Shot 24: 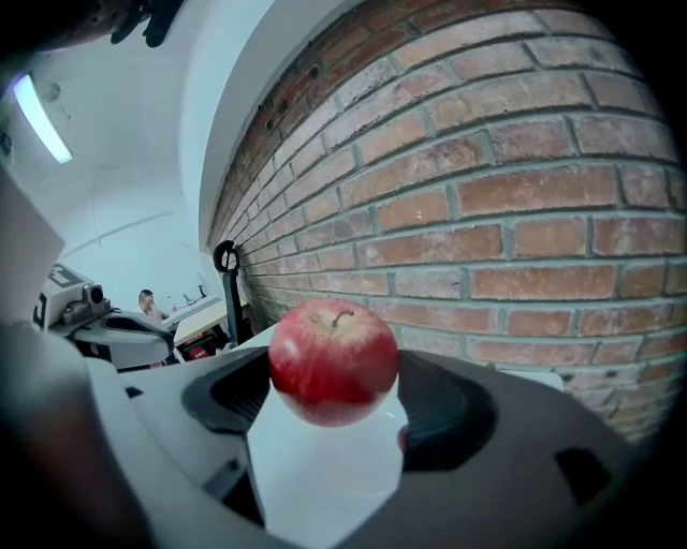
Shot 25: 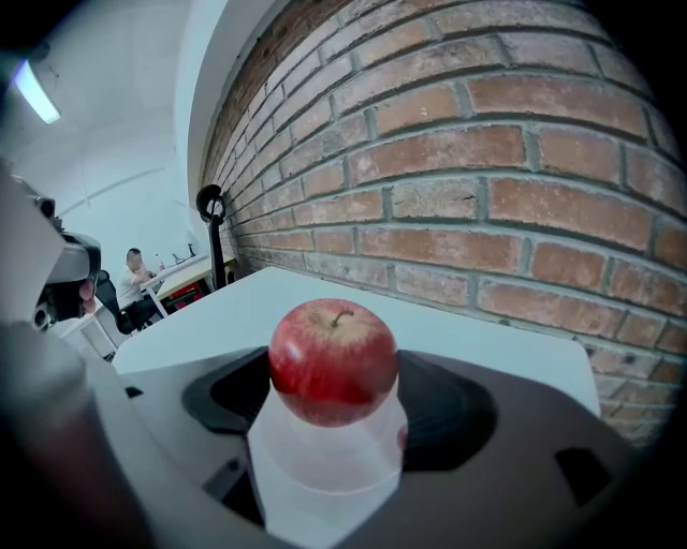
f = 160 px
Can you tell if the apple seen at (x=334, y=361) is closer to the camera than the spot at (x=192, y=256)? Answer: yes
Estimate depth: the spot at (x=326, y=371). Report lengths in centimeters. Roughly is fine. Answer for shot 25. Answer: Approximately 6 cm.
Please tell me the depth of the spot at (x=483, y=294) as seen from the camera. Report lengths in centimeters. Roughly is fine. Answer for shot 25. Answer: 17 cm.
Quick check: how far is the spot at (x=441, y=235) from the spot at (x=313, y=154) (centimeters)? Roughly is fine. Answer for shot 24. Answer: About 29 cm apart.
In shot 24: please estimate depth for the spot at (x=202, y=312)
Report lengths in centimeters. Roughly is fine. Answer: The camera is 122 cm from the spot at (x=202, y=312).
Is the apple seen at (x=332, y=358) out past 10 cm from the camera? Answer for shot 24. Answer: no
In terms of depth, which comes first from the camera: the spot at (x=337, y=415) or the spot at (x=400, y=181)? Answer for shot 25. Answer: Going with the spot at (x=337, y=415).
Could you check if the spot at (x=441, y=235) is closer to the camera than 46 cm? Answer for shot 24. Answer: yes
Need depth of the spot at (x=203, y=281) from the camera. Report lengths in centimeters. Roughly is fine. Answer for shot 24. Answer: It's 197 cm away.
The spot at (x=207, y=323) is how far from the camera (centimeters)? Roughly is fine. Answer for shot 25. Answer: It's 31 cm away.
